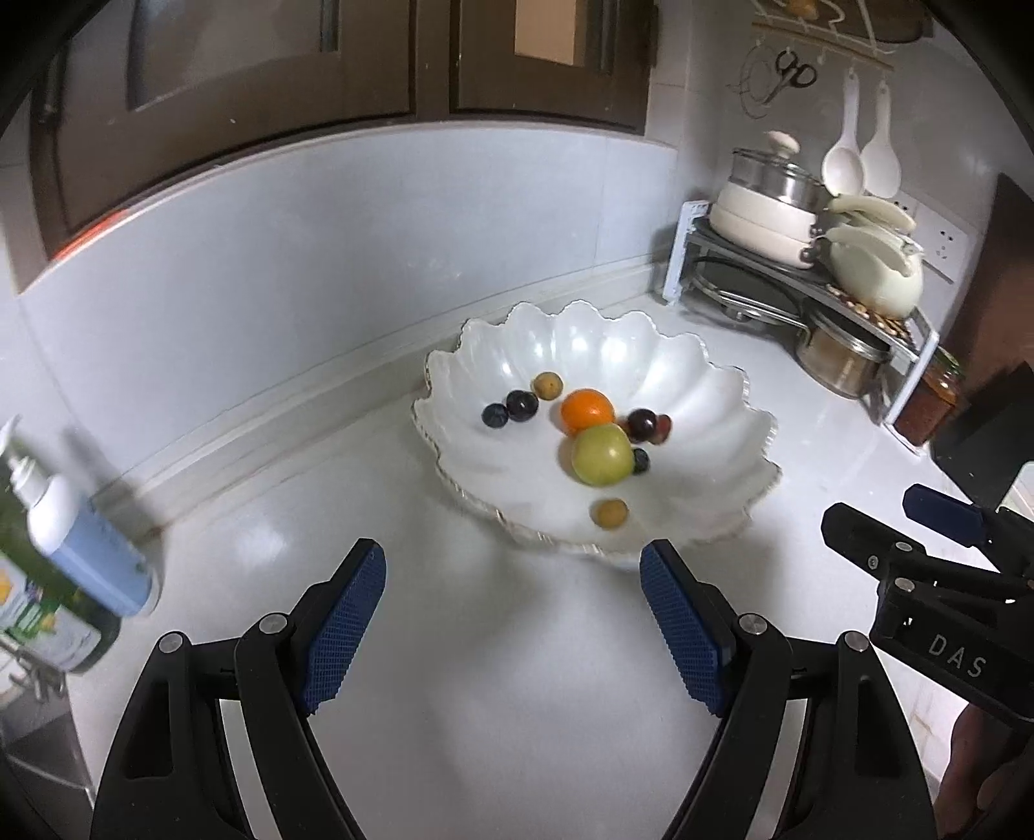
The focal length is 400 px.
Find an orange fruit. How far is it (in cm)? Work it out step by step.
Position in the image: (587, 409)
Edges: (561, 416), (609, 402)
Size in the image = sqrt((609 - 561)^2 + (416 - 402)^2) = 50 px
Physical size: about 4.1 cm
Distance from the camera = focal length * physical size / size in the image = 400 * 4.1 / 50 = 32.8 cm
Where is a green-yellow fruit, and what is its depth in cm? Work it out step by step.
Position in the image: (601, 456)
Edges: (572, 461), (632, 449)
Size in the image = sqrt((632 - 572)^2 + (461 - 449)^2) = 61 px
Physical size: about 4.5 cm
Distance from the camera = focal length * physical size / size in the image = 400 * 4.5 / 61 = 29.5 cm
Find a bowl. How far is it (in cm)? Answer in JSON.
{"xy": [511, 473], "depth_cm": 30.9}
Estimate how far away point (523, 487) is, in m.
0.30
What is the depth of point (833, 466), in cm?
33.4
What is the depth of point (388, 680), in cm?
20.1
